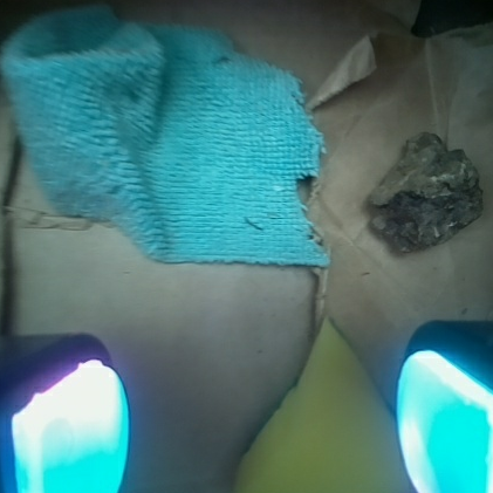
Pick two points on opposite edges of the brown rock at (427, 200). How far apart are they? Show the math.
True size ≈ 3.0 cm
Endpoints: (387, 173), (465, 226)
Apparent size = √((465 − 387)² + (226 − 173)²) = 94 px
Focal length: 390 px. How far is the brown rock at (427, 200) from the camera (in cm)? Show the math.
Depth = focal length × true size ÷ apparent size = 390 × 3.0 ÷ 94 = 12.4 cm
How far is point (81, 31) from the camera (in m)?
0.12
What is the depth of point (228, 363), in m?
0.13
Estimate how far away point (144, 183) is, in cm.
12.0
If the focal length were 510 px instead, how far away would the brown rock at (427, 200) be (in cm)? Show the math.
Depth = focal length × true size ÷ apparent size = 510 × 3.0 ÷ 94 = 16.3 cm
